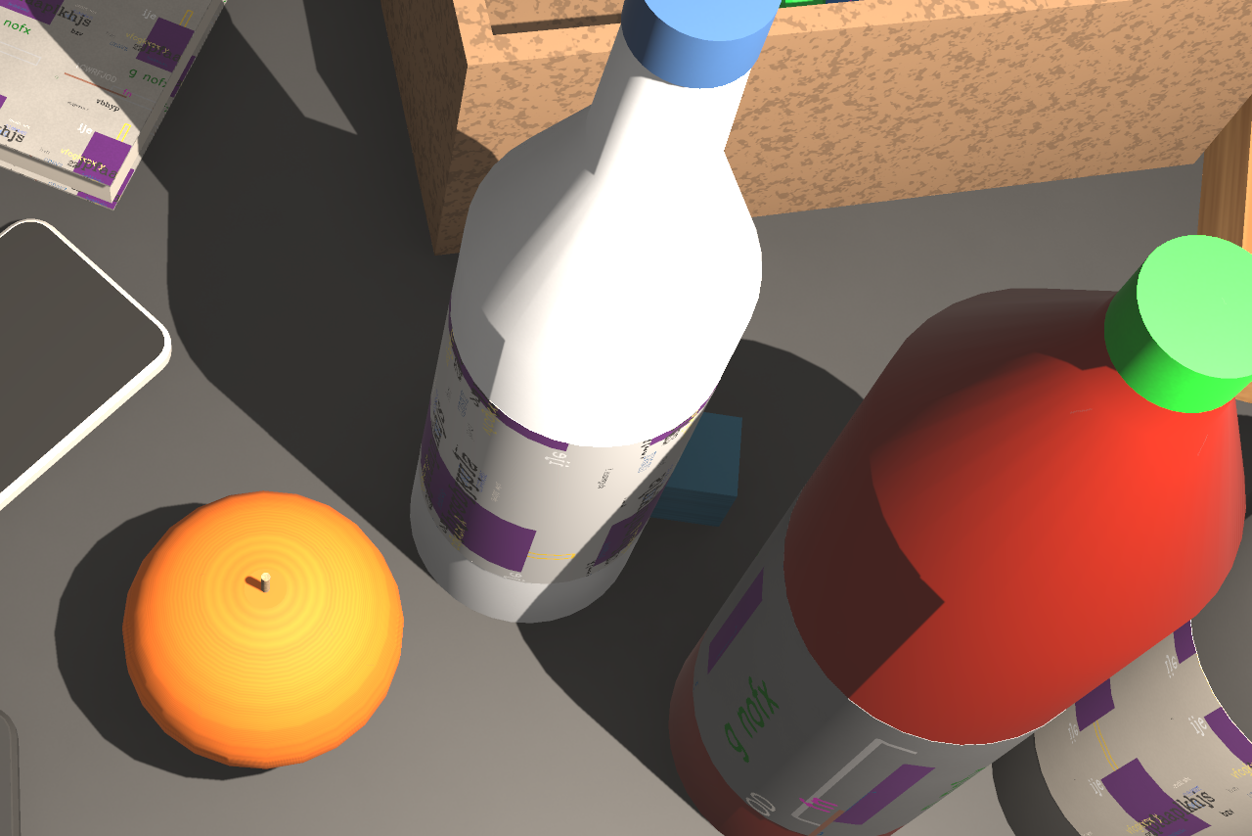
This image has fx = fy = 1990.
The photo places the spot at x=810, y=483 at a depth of 20 inches.
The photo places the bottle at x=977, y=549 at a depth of 16 inches.
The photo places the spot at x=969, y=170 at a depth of 29 inches.
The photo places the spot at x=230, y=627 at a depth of 22 inches.
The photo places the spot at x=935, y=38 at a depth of 25 inches.
